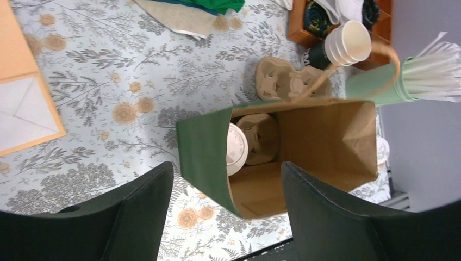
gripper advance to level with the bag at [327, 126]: 166 mm.
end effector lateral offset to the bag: Right 155 mm.
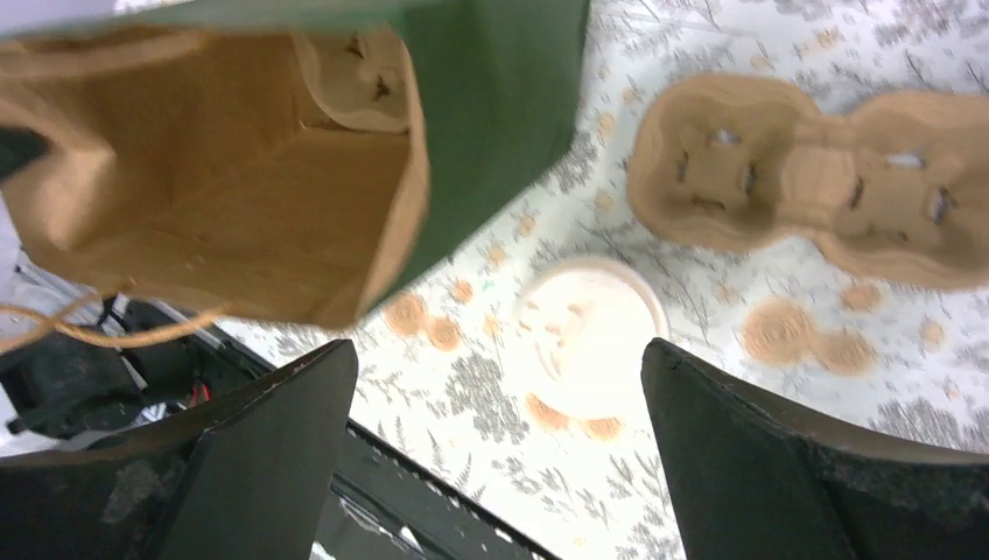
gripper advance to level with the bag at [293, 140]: 238 mm.
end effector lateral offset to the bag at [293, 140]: Left 152 mm.
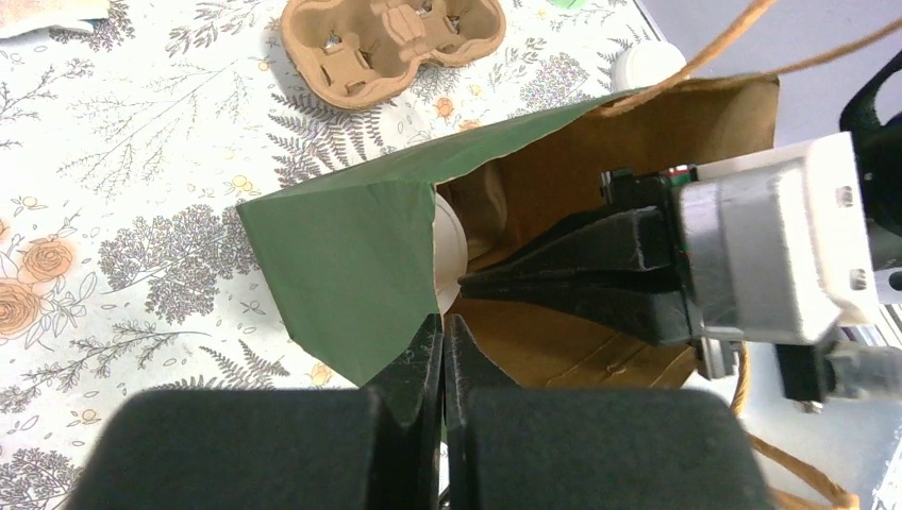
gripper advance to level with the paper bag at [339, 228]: 47 mm.
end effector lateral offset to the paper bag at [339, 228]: Left 44 mm.
